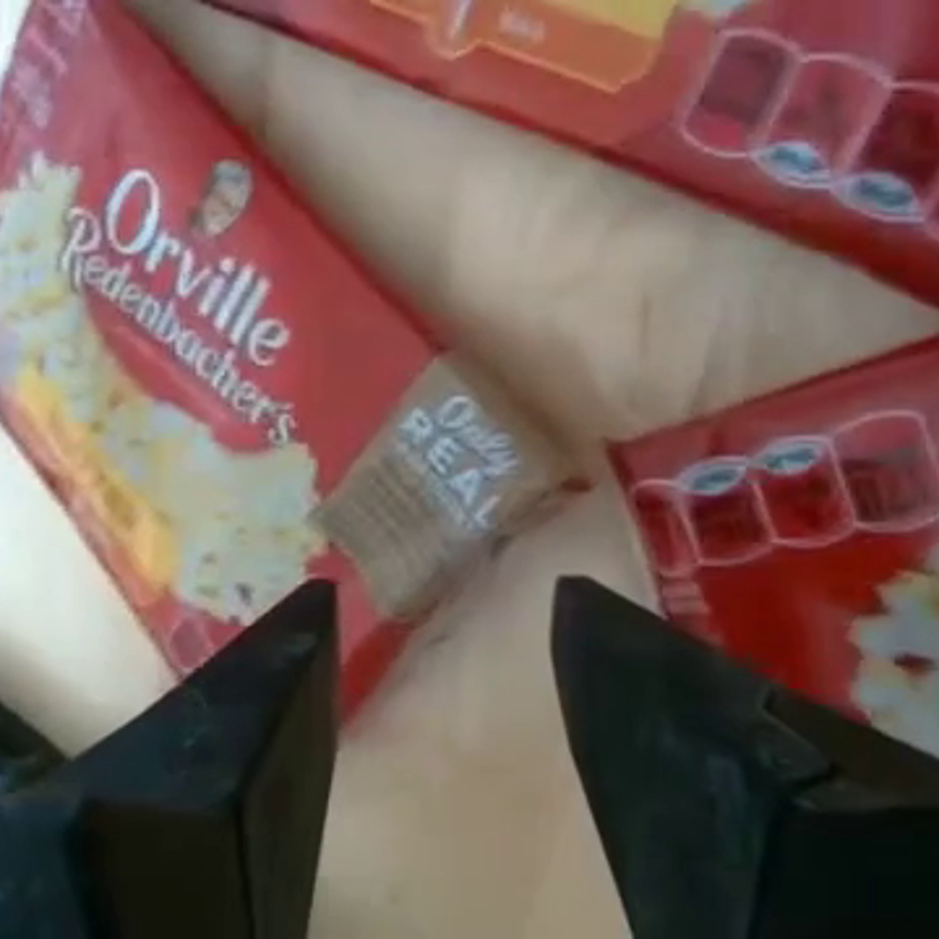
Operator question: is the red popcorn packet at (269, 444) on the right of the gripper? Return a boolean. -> false
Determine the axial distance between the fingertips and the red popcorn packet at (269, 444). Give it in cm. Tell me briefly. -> 4.7 centimetres forward.
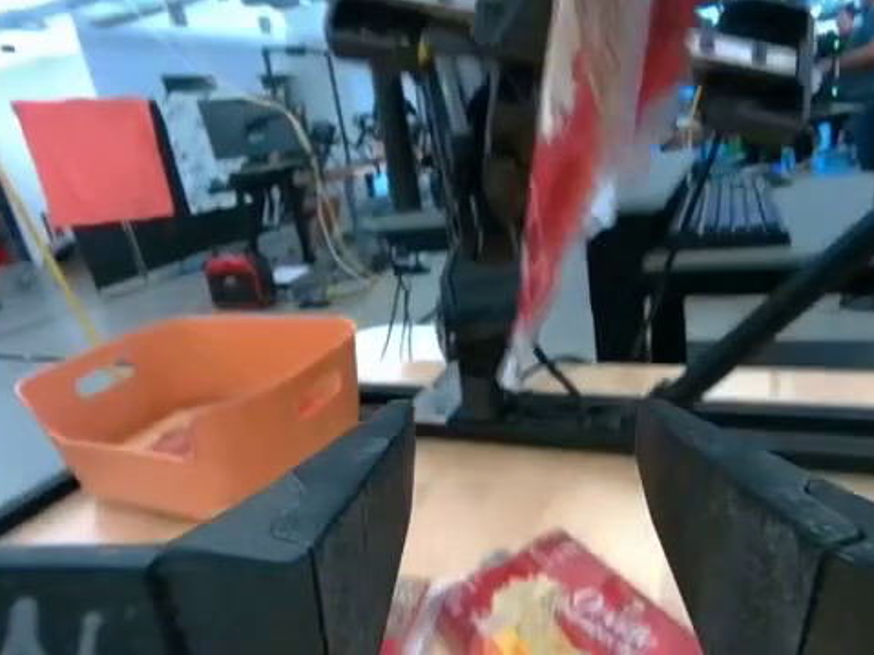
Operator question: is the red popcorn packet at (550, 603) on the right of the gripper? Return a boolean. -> true
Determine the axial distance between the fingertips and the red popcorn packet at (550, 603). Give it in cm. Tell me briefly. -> 16.6 centimetres forward.
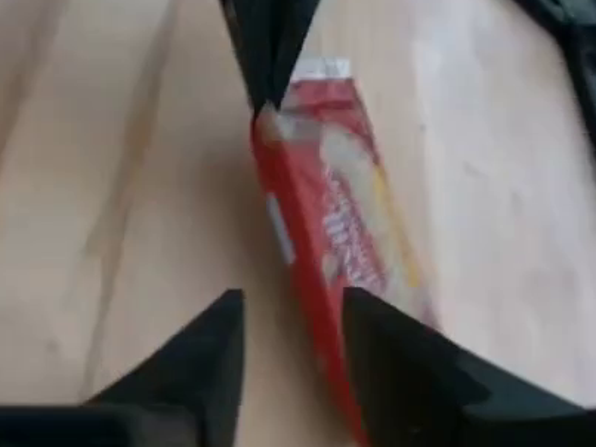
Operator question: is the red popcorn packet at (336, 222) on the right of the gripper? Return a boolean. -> true
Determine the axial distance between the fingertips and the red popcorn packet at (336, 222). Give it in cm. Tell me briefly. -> 8.6 centimetres forward.
